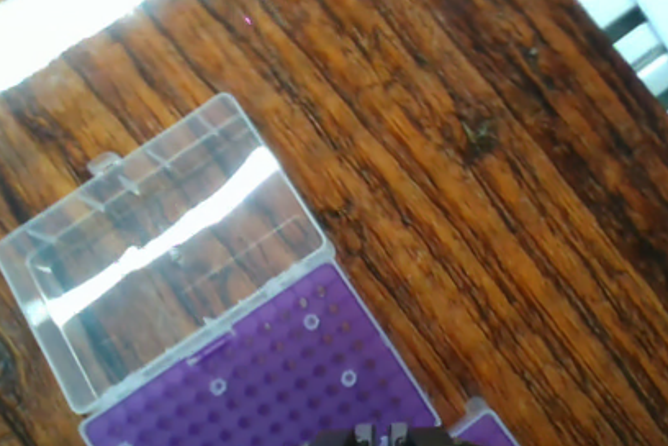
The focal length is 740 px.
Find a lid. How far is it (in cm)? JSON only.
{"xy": [166, 248], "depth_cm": 34.5}
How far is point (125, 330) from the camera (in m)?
0.34
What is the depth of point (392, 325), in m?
0.34
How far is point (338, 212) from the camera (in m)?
0.35
